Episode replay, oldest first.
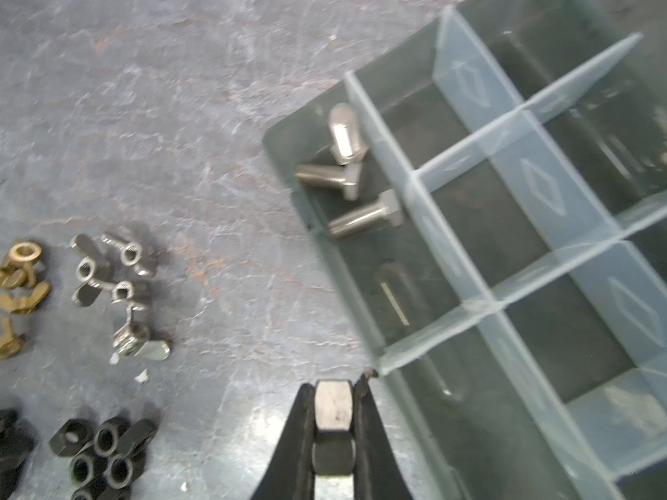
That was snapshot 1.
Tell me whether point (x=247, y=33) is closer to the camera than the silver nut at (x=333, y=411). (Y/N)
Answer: N
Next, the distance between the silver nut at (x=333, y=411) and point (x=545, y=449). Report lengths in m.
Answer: around 0.166 m
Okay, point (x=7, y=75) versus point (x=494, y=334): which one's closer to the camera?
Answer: point (x=494, y=334)
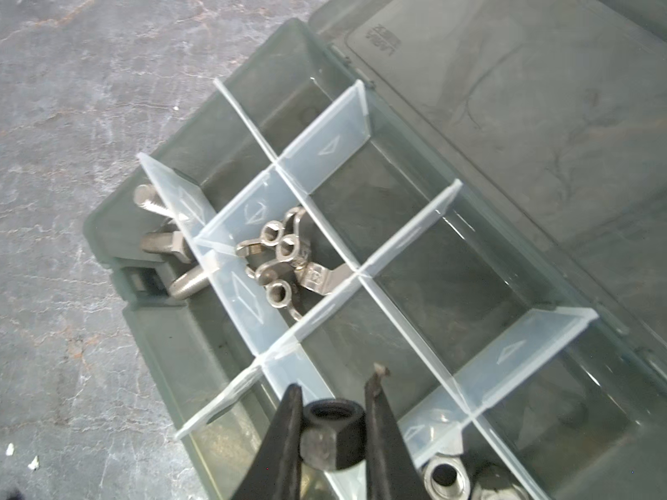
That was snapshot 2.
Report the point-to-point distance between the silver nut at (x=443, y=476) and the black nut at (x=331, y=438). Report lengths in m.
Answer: around 0.135 m
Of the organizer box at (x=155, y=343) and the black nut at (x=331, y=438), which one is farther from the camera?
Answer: the organizer box
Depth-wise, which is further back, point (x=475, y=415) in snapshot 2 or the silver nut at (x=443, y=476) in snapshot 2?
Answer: the silver nut at (x=443, y=476) in snapshot 2
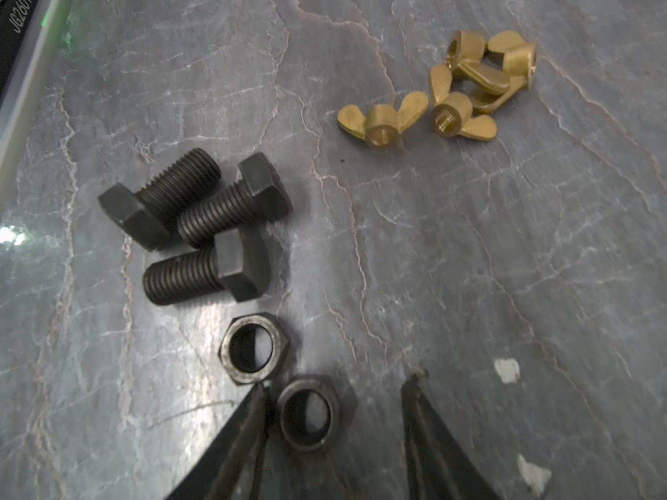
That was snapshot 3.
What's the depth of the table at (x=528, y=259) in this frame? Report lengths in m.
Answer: around 0.115 m
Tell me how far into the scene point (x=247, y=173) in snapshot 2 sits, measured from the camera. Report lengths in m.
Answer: around 0.226 m
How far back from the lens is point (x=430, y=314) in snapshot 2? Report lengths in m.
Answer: around 0.181 m
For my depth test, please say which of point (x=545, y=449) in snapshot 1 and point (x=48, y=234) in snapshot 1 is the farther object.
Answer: point (x=48, y=234) in snapshot 1
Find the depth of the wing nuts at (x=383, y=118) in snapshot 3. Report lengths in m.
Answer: around 0.118 m
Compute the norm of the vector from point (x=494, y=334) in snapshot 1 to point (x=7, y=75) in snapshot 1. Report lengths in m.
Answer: around 0.512 m
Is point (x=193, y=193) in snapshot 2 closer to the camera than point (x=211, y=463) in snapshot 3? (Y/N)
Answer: N
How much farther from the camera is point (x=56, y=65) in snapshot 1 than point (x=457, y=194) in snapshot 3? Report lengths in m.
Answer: 0.161 m
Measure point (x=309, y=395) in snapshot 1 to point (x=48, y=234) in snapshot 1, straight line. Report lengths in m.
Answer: around 0.312 m
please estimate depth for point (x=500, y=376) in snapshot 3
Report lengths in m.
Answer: around 0.103 m
